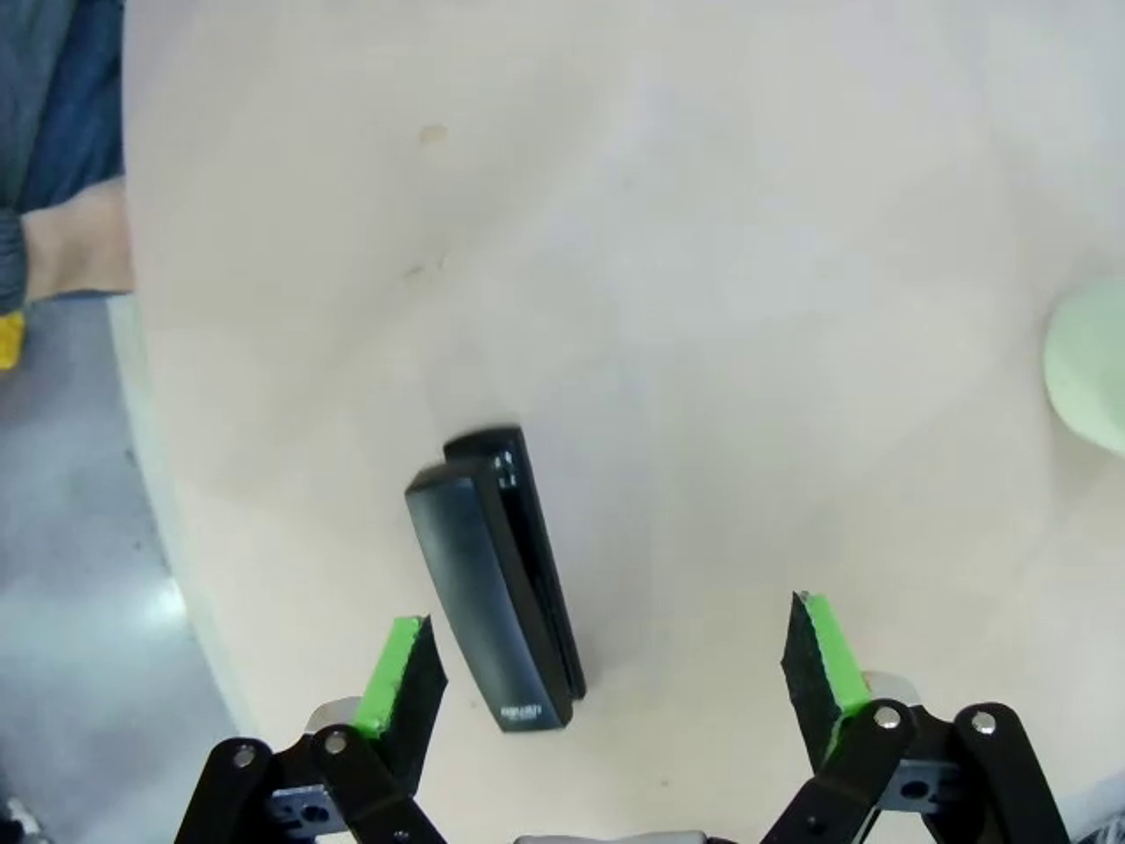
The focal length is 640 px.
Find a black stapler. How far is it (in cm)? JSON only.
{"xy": [475, 502], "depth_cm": 20.6}
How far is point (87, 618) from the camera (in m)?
1.470
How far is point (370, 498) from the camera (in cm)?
27.2
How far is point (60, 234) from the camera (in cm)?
29.3
